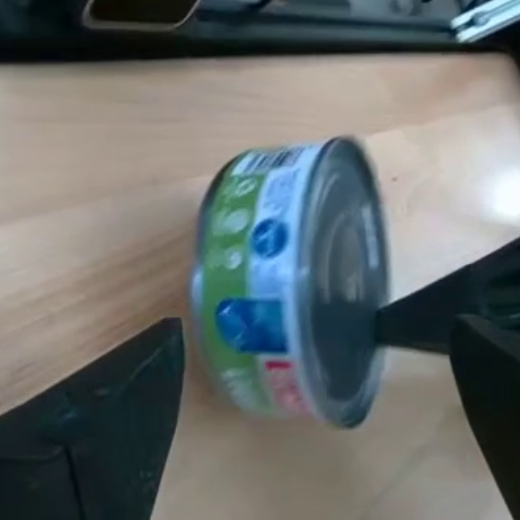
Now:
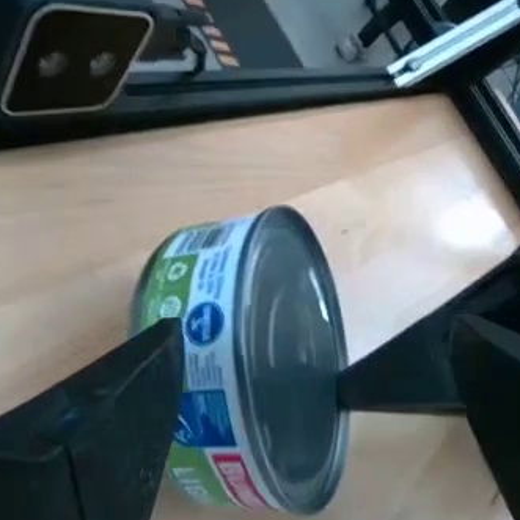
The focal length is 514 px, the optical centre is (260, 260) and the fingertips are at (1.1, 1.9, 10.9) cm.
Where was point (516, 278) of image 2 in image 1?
out of view
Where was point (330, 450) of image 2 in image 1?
[366, 376]
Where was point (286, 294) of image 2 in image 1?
[343, 224]
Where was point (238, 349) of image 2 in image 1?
[298, 266]
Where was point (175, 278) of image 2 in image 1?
[242, 194]
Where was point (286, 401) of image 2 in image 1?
[333, 324]
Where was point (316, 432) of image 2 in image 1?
[356, 358]
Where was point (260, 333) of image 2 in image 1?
[316, 257]
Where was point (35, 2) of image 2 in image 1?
out of view
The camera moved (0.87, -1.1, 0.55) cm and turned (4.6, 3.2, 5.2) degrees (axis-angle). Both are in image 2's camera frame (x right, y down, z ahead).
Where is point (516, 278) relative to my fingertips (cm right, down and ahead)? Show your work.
Same point in image 1: out of view, so can't triangulate
Depth ≈ 16.2 cm
Right of the camera = (x − centre x) × depth ÷ focal length = (516 − 260) × 16.2 ÷ 514 = 8.1 cm
Down from the camera = (y − centre y) × depth ÷ focal length = (278 − 260) × 16.2 ÷ 514 = 0.6 cm
From the fingertips = (right, down, depth) − fingertips = (8.1, 0.6, 16.2) − (1.1, 1.9, 10.9) = (7.0, -1.3, 5.3) cm
Between the fingers? no
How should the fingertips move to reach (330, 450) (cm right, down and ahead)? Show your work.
Same point in image 1: (366, 376)
Lens distortion: small
Without the rotation = (366, 376) rotated by (-4.6, -3.2, -5.2) degrees = (350, 410)
Shift in y = 410 − 450 = -40 px
Pixels from centre = 410 − 260 = 150 px
Depth = (focal length × move down − pixels from centre × move ahead) ÷ shift = (514 × (-1.1) − 150 × 0.55) ÷ (-40) = (-565.4 − 82.5) ÷ (-40) = -647.9 ÷ (-40) = 16.2 cm
Right of the camera = (x − centre x) × depth ÷ focal length = (330 − 260) × 16.2 ÷ 514 = 2.2 cm
Down from the camera = (y − centre y) × depth ÷ focal length = (450 − 260) × 16.2 ÷ 514 = 6.0 cm
From the fingertips = (right, down, depth) − fingertips = (2.2, 6.0, 16.2) − (1.1, 1.9, 10.9) = (1.1, 4.1, 5.3) cm
Between the fingers? no
